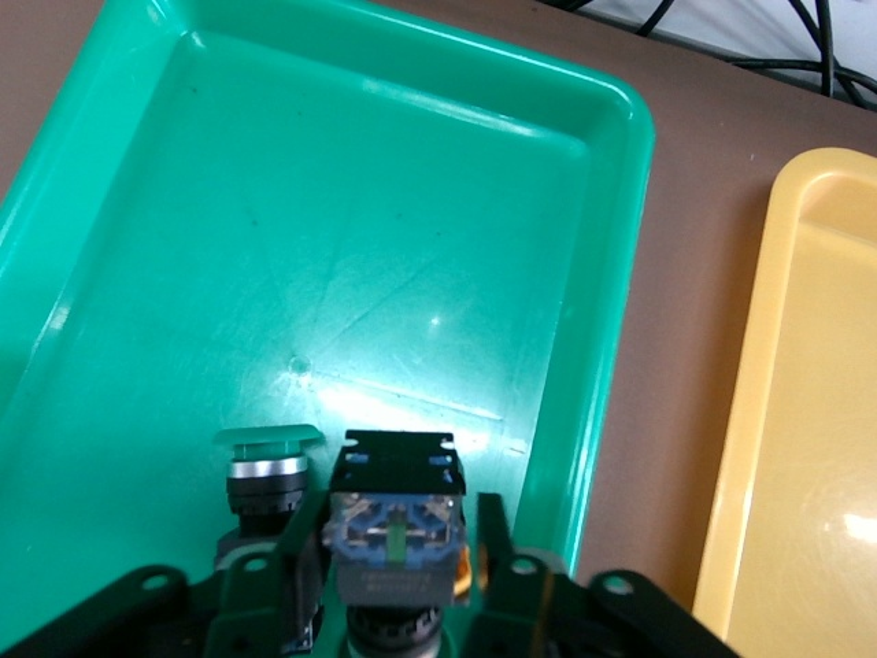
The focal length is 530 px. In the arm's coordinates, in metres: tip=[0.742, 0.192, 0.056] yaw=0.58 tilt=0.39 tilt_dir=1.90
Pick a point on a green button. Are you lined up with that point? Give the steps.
Green button: at (398, 481)
Going straight down, the gripper lands at: (407, 524)
Gap right in the image ≈ -0.003 m
Gap up in the image ≈ 0.013 m
Image right, in the arm's axes = (cos(yaw), sin(yaw)) = (cos(0.58), sin(0.58)) = (0.836, 0.548)
Image up, in the arm's axes = (-sin(yaw), cos(yaw)) = (-0.548, 0.836)
Move = gap right × image right + gap up × image up = -0.003 × (0.836, 0.548) + 0.013 × (-0.548, 0.836) = (-0.010, 0.009) m
New position = tip + move = (0.742, 0.192) + (-0.010, 0.009) = (0.732, 0.201) m
Distance to move = √((-0.010)² + 0.009²) = 0.013 m
Lined up (within 0.02 m)? 0.013 < 0.02, so yes
